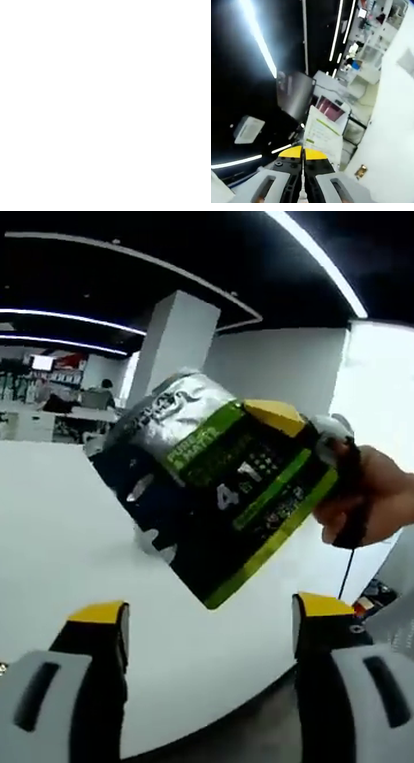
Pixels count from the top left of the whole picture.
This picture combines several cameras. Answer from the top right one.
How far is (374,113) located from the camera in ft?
1.680

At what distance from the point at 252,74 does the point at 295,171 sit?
7.543ft

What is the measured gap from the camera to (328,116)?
81.0 cm

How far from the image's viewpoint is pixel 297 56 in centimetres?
285.3

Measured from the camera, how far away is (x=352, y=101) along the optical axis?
384.1 cm

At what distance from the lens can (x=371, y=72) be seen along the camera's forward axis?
2173 millimetres

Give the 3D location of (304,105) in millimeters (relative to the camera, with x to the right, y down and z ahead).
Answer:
(-63, 35, 770)

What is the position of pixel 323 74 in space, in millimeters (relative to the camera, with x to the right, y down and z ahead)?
(564, -1332, 4620)

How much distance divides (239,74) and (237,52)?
1.606 feet

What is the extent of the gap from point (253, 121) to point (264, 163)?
3572mm

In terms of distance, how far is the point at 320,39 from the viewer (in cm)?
330.7

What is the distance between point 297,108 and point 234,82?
166.3 cm

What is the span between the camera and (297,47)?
8.516ft

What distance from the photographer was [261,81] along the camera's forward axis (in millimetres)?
2100

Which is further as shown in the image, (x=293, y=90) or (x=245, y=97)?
(x=245, y=97)

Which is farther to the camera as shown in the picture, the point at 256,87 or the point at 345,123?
the point at 256,87

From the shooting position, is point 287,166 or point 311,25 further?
point 311,25
